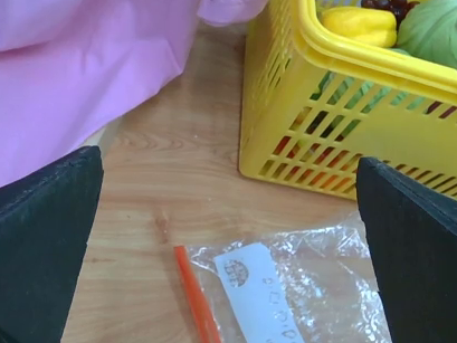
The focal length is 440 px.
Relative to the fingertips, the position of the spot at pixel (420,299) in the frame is lower.
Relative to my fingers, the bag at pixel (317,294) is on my right.
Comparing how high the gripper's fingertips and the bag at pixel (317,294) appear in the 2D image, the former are higher.
